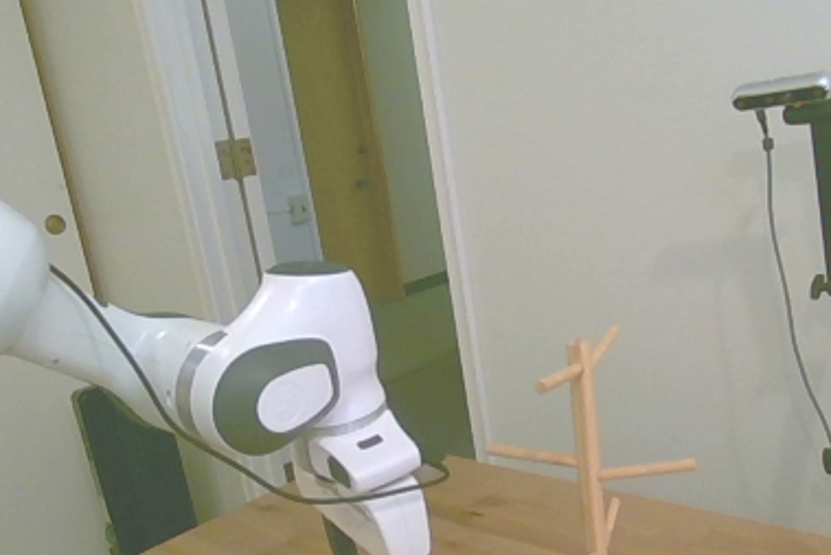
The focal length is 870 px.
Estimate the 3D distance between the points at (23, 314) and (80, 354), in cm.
14.9
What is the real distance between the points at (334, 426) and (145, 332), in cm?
16.7
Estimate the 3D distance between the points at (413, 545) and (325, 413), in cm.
13.5
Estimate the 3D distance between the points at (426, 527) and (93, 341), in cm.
29.8
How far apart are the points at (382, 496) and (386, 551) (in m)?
0.050
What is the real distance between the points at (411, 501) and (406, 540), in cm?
3.3
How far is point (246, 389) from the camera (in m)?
0.627
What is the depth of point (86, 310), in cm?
64.2
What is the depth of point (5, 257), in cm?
48.1
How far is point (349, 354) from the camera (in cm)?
70.8
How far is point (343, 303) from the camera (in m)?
0.699
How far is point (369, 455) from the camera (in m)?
0.713
